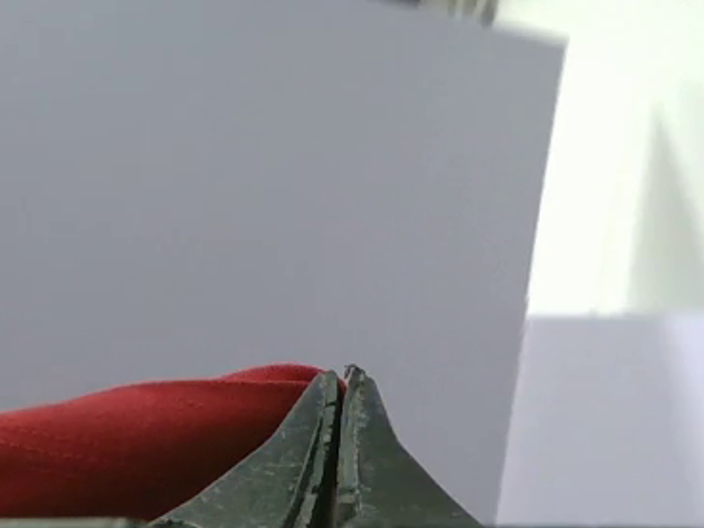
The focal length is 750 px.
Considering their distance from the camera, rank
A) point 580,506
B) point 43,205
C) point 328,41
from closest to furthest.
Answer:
point 580,506, point 43,205, point 328,41

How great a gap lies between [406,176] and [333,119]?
3.99 inches

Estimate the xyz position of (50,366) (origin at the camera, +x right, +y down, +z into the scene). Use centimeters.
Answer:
(-30.6, 10.5, 76.7)

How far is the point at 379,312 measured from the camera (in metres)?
0.83

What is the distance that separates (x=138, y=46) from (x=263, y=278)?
273 mm

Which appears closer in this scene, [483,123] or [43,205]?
[43,205]

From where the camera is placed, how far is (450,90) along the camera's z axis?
85.4cm

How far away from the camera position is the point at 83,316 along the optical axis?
2.543ft

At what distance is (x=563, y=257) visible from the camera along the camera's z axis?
108.9 centimetres

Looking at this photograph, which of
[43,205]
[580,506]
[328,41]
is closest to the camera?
[580,506]

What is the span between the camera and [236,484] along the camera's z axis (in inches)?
3.56

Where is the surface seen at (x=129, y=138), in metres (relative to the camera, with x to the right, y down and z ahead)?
(-0.231, -0.129, 0.793)

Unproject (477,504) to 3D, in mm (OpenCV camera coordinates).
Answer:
(142, 271, 834)

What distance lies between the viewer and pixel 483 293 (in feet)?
2.78

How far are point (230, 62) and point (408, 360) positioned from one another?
375mm

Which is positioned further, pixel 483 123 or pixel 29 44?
pixel 483 123

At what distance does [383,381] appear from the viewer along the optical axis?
827mm

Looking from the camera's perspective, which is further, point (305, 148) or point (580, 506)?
point (305, 148)

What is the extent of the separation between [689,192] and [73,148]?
655mm

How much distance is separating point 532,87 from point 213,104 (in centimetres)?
36.1

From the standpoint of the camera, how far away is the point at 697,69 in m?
0.86

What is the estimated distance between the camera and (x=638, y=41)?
101.1 cm

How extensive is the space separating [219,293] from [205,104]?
201 mm
